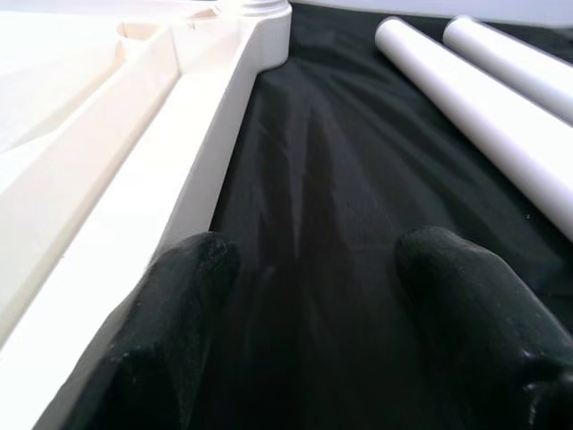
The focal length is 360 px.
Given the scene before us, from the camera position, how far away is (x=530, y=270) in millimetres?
118

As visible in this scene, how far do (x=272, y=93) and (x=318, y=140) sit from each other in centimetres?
5.4

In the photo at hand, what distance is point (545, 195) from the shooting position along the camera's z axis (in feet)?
0.412

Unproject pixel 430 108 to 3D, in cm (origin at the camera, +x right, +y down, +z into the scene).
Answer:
(7.9, -5.5, 19.6)

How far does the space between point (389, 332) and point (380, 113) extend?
13.2 cm

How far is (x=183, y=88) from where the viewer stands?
218mm

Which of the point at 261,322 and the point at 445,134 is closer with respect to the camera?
the point at 261,322

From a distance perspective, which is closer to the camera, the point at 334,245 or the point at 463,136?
the point at 334,245

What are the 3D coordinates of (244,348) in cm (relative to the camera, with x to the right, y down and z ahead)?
(-1.1, 3.7, 9.6)

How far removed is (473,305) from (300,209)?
0.271 feet

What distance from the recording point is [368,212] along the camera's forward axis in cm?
13.6

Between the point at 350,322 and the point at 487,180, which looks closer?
the point at 350,322

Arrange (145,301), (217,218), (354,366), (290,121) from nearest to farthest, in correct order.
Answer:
(145,301)
(354,366)
(217,218)
(290,121)

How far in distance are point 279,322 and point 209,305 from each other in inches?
1.30

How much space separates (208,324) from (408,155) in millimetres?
124

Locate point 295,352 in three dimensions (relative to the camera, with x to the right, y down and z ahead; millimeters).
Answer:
(2, 38, 96)

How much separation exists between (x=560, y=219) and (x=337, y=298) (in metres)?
0.084

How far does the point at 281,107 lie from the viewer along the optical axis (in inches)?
7.91

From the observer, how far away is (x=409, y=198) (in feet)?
0.467

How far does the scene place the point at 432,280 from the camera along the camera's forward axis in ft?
0.249

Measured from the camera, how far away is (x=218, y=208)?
0.139 metres

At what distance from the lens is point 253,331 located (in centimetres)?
10.0

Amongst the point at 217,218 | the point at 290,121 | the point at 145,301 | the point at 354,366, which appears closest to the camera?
the point at 145,301
